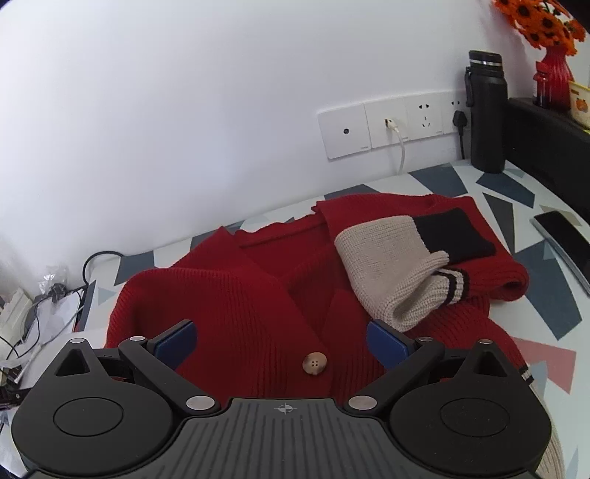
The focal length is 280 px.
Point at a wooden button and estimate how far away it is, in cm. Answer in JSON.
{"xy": [314, 364], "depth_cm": 23.4}
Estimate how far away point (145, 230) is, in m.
0.485
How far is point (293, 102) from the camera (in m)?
0.384
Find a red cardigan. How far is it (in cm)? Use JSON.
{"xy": [236, 295], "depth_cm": 30.6}
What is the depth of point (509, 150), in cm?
40.7
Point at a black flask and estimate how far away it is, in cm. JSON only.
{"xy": [487, 114], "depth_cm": 33.3}
